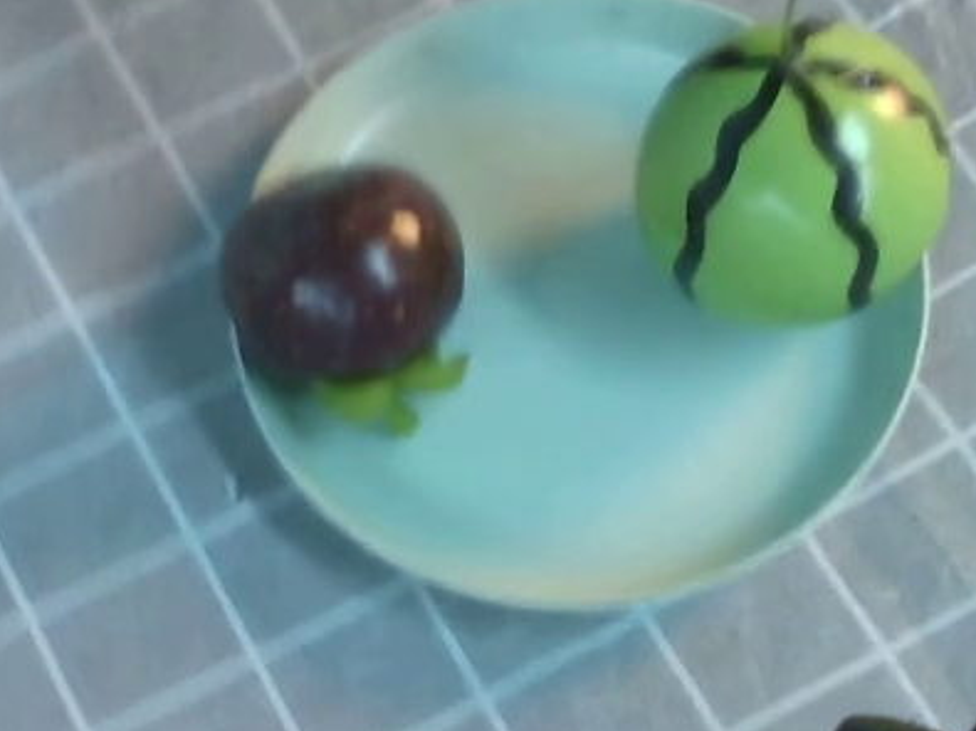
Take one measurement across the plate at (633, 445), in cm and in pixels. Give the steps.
Actual span ≈ 19.8 cm
Opposite edges: (371, 51), (749, 567)
Span in pixels = √((749 − 371)² + (567 − 51)²) = 640 px
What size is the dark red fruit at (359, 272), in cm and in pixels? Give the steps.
Actual span ≈ 7.0 cm
Opposite edges: (221, 286), (464, 262)
Span in pixels = √((464 − 221)² + (286 − 262)²) = 244 px
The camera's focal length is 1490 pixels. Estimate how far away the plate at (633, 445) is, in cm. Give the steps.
Distance = focal length × actual span / span in pixels = 1490 × 19.8 / 640 = 46.1 cm
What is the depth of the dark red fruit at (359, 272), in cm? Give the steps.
Distance = focal length × actual span / span in pixels = 1490 × 7.0 / 244 = 42.7 cm
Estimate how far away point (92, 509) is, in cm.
45.2
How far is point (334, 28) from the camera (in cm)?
48.6
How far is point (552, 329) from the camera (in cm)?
44.6
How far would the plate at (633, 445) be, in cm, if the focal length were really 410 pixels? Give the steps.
Distance = focal length × actual span / span in pixels = 410 × 19.8 / 640 = 12.7 cm
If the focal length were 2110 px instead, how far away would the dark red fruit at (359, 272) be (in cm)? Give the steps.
Distance = focal length × actual span / span in pixels = 2110 × 7.0 / 244 = 60.5 cm
